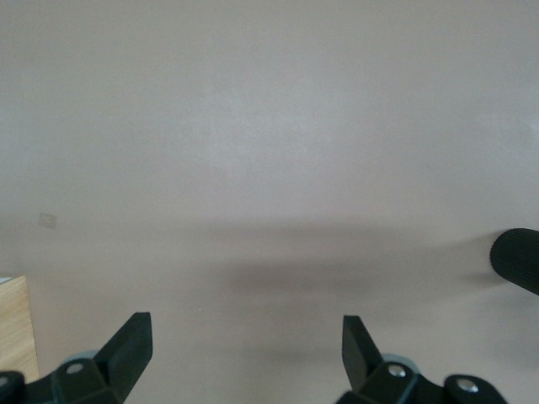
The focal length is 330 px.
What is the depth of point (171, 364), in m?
0.581
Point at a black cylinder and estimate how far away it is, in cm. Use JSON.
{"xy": [515, 260], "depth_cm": 50.5}
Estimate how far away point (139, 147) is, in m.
0.540
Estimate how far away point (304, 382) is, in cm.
58.5
